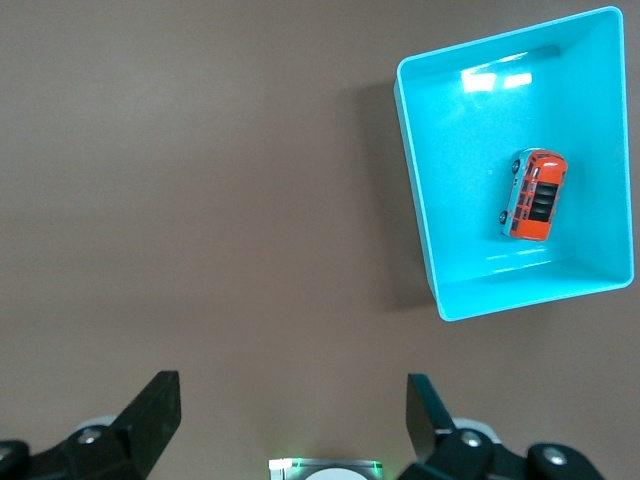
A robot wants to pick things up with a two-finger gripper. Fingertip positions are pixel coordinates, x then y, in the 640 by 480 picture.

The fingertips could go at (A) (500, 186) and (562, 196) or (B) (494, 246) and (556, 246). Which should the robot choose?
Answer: A

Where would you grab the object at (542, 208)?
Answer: [[497, 199], [561, 196]]

